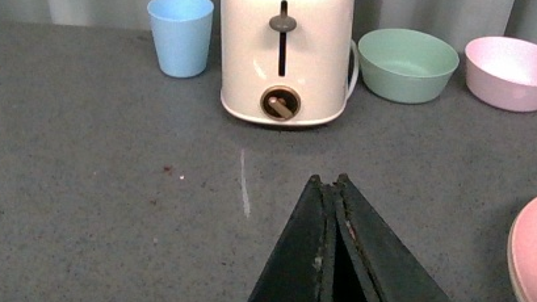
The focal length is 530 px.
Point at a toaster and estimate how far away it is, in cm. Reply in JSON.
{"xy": [288, 13], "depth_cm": 47.1}
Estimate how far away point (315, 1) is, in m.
0.47
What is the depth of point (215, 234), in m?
0.43
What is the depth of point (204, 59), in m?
0.65
